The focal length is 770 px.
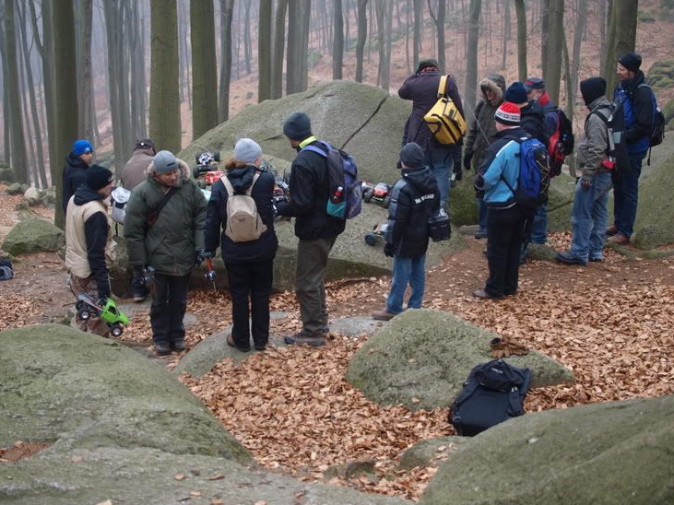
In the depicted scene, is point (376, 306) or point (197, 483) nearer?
point (197, 483)

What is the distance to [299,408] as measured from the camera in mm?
6215

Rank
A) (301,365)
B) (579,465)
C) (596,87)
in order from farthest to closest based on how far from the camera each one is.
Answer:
(596,87) → (301,365) → (579,465)

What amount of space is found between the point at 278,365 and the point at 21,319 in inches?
200

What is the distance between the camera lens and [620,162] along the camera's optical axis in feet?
30.1

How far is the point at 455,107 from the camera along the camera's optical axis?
9922 mm

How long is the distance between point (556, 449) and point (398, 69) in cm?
4975

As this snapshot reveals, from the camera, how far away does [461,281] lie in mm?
9433

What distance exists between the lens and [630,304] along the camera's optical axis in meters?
8.01

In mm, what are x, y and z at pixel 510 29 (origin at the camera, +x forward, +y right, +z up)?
(49303, 11042, 14188)

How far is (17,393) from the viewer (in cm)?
496

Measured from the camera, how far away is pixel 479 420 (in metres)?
5.38

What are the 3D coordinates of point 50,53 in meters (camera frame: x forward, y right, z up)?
(23.75, -8.87, 6.14)

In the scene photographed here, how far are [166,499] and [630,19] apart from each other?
10506 millimetres

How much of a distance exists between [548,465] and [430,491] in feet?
1.85

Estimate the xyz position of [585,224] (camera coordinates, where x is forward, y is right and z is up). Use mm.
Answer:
(9233, 2946, 335)

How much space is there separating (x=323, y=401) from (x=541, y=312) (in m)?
2.75

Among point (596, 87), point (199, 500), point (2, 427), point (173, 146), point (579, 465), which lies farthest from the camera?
point (173, 146)

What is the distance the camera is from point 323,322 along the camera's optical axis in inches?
290

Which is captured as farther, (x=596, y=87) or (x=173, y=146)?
(x=173, y=146)

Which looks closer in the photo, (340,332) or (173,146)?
(340,332)

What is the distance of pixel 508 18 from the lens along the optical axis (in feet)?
149

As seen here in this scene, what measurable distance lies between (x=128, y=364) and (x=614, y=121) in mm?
6427
